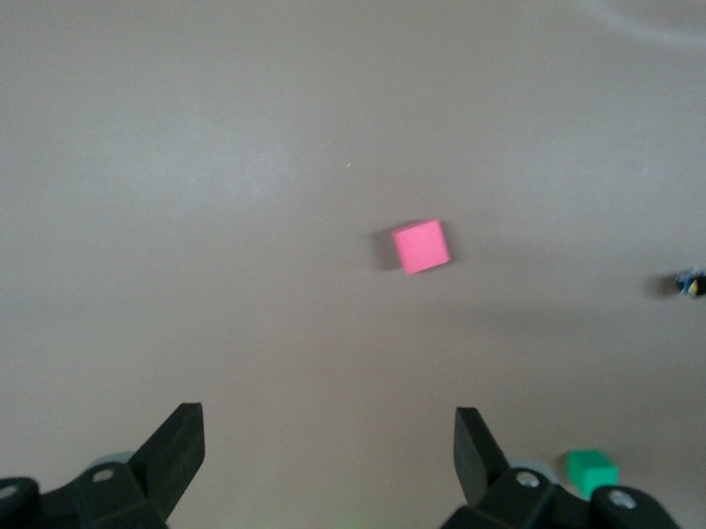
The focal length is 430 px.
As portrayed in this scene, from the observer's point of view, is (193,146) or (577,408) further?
(577,408)

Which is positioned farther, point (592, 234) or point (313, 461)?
point (313, 461)

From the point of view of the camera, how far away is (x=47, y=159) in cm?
62.5

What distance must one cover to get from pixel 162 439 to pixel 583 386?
27.68 inches

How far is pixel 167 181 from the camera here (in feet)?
2.06

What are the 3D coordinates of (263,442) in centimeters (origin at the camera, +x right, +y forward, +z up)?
(-15.1, 69.1, -28.1)

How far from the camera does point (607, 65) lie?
601 mm

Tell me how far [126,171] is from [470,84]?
516mm

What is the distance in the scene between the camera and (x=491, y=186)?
62.8cm

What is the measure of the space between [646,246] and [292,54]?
0.59 metres

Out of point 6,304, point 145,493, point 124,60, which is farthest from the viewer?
point 6,304

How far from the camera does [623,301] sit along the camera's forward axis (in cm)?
65.2

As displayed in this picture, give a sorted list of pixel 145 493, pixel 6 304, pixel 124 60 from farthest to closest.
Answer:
pixel 6 304, pixel 124 60, pixel 145 493

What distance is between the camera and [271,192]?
63.0 centimetres

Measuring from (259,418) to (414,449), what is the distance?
254 millimetres

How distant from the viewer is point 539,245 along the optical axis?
0.64 m

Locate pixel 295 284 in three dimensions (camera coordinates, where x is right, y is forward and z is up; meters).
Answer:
(-0.093, 0.651, -0.024)

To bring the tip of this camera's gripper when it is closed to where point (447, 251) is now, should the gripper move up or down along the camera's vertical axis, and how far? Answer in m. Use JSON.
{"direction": "up", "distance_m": 0.086}

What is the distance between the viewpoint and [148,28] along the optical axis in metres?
0.60

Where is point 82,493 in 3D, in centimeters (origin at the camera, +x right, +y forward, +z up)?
(-6.4, 9.9, -5.2)

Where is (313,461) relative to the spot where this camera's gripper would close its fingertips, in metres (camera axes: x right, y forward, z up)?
(-0.059, 0.531, -0.251)

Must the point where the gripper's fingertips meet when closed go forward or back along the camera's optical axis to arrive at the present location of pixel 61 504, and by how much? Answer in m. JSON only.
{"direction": "back", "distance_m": 0.063}

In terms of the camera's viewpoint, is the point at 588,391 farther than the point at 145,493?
Yes

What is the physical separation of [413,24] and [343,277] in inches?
14.65

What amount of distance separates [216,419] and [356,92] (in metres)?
0.55

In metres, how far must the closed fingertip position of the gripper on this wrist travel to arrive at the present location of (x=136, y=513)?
0.09

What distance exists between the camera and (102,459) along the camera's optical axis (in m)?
0.70
